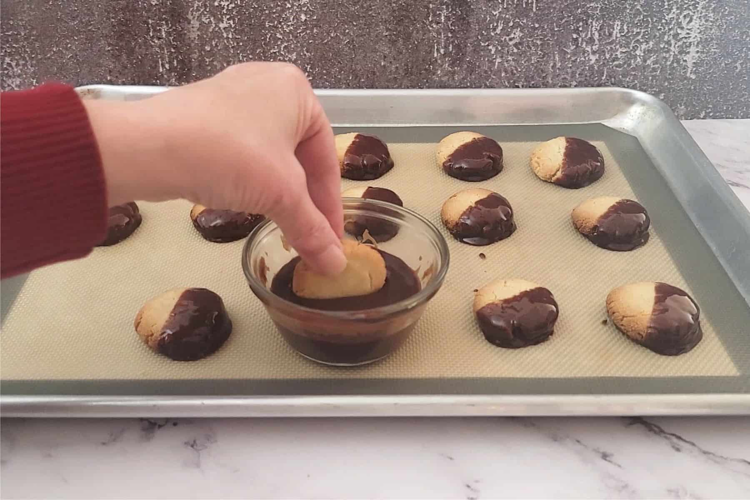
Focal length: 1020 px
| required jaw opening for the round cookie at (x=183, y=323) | 50 mm |
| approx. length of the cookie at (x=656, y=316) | 54 mm |
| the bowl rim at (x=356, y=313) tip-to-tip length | 100 mm |
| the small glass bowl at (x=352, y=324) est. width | 93 mm |
